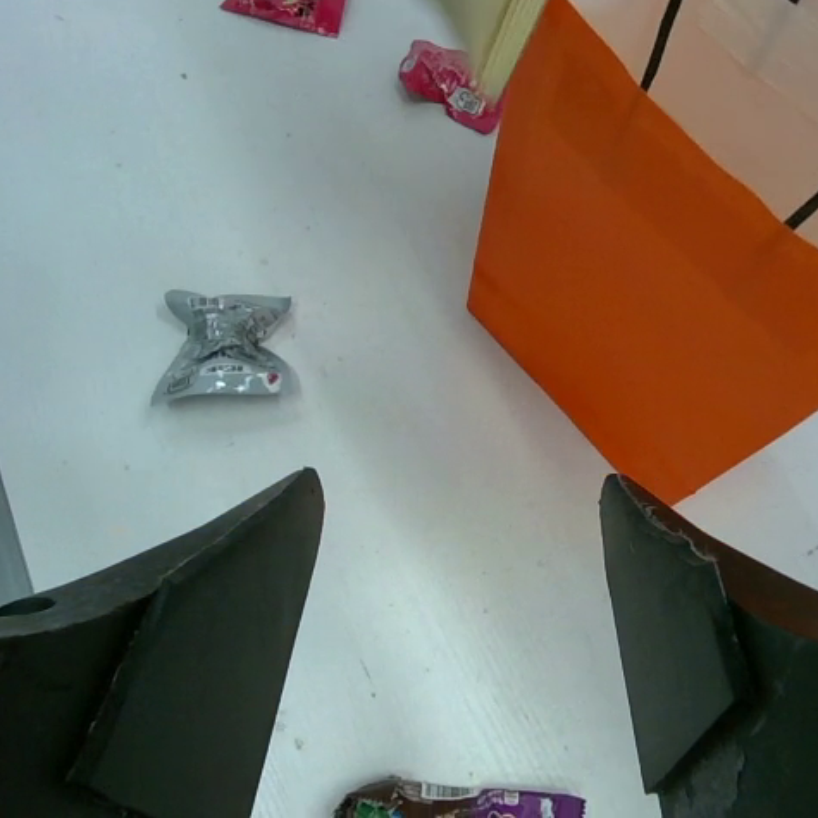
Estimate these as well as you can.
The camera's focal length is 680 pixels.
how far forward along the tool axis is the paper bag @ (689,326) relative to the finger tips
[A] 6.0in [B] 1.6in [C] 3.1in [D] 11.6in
[A]
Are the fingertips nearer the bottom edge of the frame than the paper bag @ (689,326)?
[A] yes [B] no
[A]
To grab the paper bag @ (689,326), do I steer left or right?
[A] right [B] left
[A]
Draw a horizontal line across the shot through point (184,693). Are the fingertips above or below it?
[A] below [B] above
[B]
